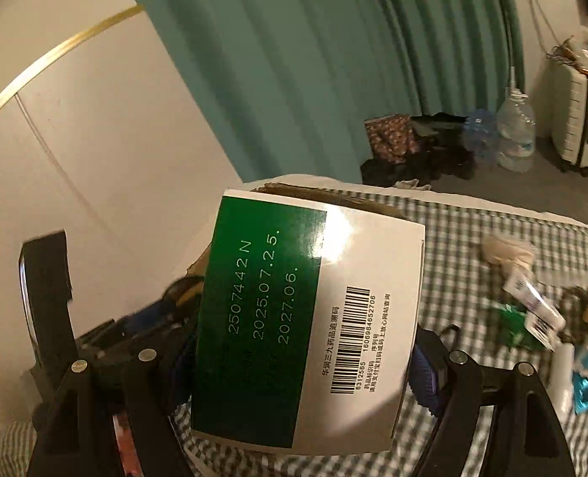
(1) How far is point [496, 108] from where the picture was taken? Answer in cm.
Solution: 120.3 cm
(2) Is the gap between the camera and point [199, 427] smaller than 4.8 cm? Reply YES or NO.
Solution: NO
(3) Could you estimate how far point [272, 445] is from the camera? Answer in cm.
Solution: 6.8 cm
